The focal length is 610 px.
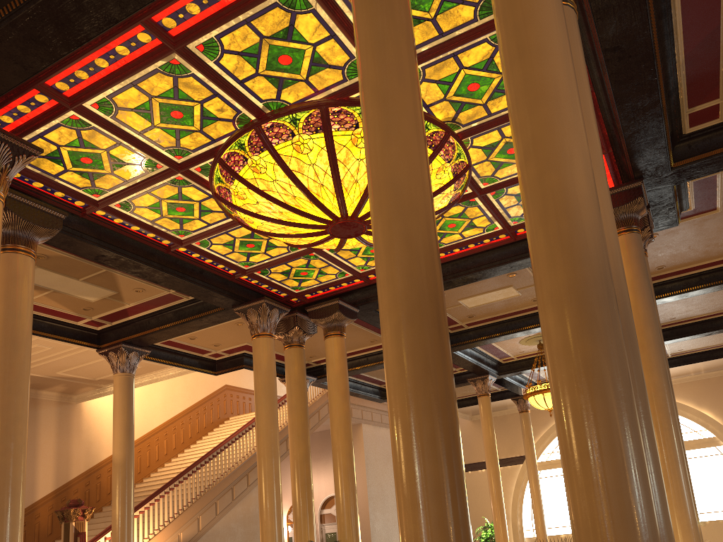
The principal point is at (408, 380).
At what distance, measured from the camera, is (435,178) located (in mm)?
6724

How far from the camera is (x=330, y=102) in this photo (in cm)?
569

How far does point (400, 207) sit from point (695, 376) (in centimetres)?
2209

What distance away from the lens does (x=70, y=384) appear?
14.7 m

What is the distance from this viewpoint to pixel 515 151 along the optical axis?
9.89 ft

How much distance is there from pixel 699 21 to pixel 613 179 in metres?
2.48

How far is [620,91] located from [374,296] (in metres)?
5.41

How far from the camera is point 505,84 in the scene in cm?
311

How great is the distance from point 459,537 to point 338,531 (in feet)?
22.8

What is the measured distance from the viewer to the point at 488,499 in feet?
83.0

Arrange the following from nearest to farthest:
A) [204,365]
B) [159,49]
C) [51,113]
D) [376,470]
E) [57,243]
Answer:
[159,49], [51,113], [57,243], [204,365], [376,470]

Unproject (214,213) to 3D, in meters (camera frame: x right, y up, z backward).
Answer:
(-2.43, 2.05, -7.54)

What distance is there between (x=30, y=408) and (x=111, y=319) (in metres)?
5.87

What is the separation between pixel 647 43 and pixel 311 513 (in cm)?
771

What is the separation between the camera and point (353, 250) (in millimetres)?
8990

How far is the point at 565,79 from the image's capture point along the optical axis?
2926mm

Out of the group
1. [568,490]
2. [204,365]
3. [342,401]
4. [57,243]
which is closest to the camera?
[568,490]

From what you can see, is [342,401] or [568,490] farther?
[342,401]

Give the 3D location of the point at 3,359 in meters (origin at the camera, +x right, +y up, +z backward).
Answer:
(-3.94, 0.20, -5.95)

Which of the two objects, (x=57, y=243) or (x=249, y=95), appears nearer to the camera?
(x=249, y=95)

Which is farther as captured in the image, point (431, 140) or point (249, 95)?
point (431, 140)

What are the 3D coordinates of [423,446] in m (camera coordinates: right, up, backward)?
(0.07, -0.31, -2.89)

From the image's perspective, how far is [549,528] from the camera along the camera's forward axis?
940 inches
